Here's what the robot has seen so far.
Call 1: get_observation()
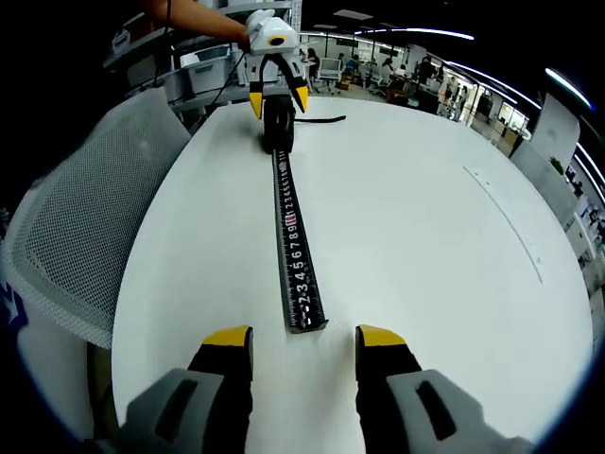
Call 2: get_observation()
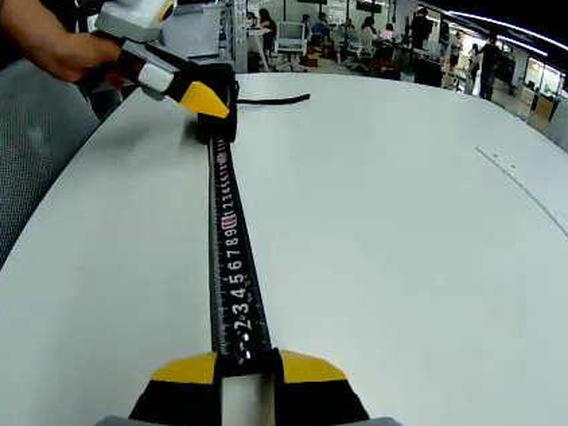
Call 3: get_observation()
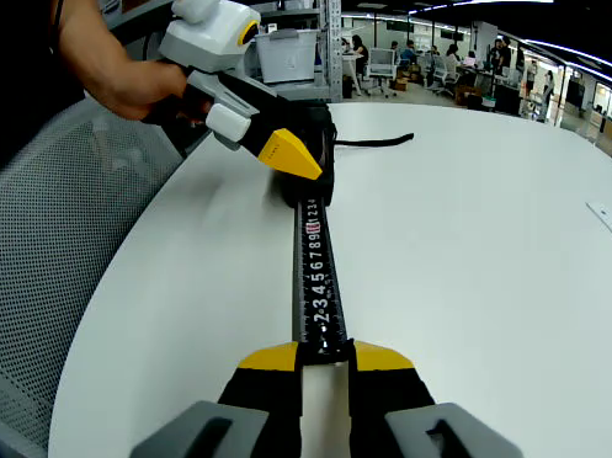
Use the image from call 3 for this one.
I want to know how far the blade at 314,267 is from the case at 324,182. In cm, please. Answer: 8.1 centimeters
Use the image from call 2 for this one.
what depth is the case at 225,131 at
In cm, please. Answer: 28.9 centimeters
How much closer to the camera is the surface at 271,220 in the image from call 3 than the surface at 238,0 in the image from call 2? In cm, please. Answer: 63.1 centimeters
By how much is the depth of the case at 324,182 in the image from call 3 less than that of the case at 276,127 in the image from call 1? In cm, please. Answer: 3.8 centimeters
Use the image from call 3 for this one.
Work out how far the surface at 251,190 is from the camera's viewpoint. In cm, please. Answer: 26.7 centimeters
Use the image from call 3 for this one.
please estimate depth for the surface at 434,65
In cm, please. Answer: 392.1 centimeters
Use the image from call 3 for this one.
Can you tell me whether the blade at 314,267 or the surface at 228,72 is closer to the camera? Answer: The blade at 314,267
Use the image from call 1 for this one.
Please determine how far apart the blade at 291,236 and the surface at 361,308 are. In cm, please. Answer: 8.3 centimeters
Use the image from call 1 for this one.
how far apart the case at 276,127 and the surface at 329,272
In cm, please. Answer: 21.1 centimeters
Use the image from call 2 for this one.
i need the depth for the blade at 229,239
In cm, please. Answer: 17.5 centimeters
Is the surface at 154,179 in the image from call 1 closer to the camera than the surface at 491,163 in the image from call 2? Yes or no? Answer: Yes
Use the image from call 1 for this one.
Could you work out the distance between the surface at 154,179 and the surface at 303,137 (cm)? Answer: 27.6 centimeters
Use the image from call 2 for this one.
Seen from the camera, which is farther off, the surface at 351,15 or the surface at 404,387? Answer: The surface at 351,15
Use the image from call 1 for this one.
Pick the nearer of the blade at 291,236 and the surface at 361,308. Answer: The surface at 361,308
